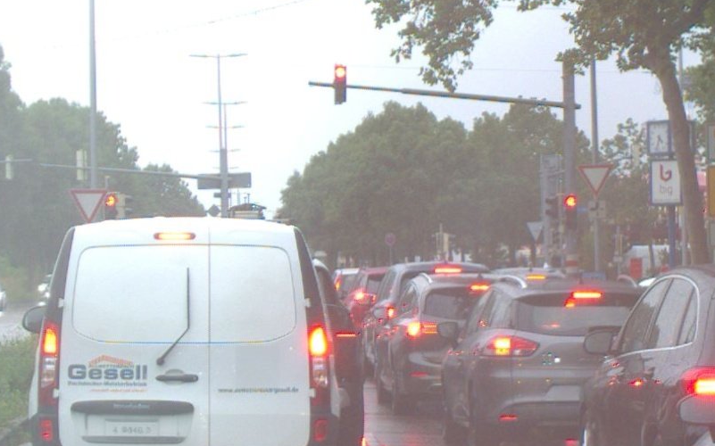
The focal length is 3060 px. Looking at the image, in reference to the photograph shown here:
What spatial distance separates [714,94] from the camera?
55.9 m

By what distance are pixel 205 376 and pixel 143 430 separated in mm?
459

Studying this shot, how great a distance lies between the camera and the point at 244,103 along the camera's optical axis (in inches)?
671

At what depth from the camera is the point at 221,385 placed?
55.8 feet

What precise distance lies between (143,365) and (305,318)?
94cm

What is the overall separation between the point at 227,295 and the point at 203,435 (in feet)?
2.58

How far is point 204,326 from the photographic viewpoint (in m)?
17.0

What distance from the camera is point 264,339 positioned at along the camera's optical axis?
55.8ft

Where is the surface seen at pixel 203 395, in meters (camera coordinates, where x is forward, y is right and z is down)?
(16.98, -0.86, 0.96)

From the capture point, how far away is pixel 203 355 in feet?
55.8

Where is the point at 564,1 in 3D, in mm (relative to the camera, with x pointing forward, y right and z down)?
(67359, 4511, -4821)

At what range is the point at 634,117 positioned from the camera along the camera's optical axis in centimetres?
6852

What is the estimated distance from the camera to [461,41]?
2511 inches

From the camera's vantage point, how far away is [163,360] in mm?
16975

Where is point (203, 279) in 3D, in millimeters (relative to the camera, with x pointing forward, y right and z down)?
(17009, -855, 314)
